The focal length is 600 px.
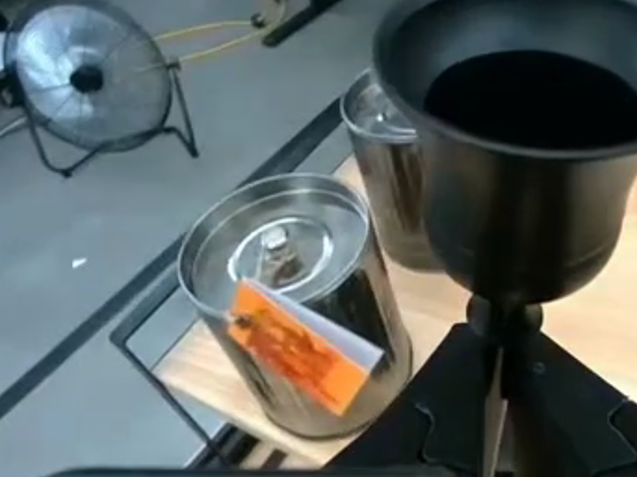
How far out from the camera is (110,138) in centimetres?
246.0

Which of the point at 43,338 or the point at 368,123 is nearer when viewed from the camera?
the point at 368,123

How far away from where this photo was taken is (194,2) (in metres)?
3.629

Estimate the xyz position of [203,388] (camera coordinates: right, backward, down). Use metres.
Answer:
(-0.056, -0.317, 0.076)

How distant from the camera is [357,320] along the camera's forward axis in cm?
23.2

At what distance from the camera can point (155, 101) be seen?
2.380 m

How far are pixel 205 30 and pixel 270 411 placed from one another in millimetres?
3317

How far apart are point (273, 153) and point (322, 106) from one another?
32.1 cm

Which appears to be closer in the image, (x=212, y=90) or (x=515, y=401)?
(x=515, y=401)

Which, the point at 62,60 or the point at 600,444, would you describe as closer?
the point at 600,444

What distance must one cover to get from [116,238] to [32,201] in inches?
20.77

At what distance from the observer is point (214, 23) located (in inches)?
132.77

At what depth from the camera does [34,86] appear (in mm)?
2433

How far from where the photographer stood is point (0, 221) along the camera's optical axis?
251.4 centimetres

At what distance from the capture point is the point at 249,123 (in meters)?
2.591

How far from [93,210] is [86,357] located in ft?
2.347

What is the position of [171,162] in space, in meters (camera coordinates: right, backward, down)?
(-0.561, -2.527, -0.300)

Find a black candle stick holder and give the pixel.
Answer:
[541,147]
